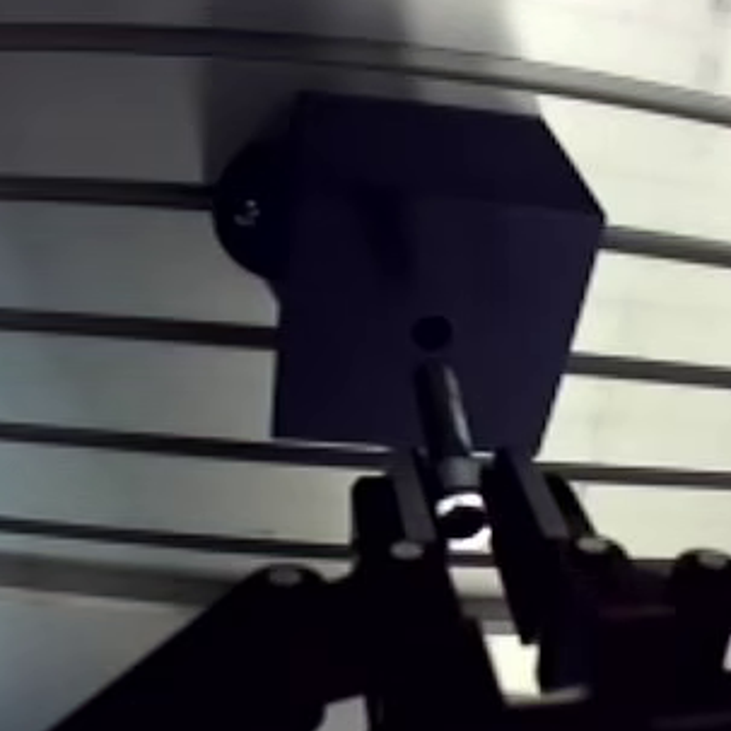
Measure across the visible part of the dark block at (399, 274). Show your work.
Real span: about 7.4 cm
Edges: (285, 265), (586, 291)
Span in the image = sqrt((586 - 285)^2 + (291 - 265)^2) = 302 px
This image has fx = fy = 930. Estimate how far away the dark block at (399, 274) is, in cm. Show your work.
Distance = focal length * real span / span in the image = 930 * 7.4 / 302 = 22.8 cm
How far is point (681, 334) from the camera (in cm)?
30.8
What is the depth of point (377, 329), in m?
0.227
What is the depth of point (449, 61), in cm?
25.9
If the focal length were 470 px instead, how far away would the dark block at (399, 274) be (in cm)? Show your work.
Distance = focal length * real span / span in the image = 470 * 7.4 / 302 = 11.5 cm
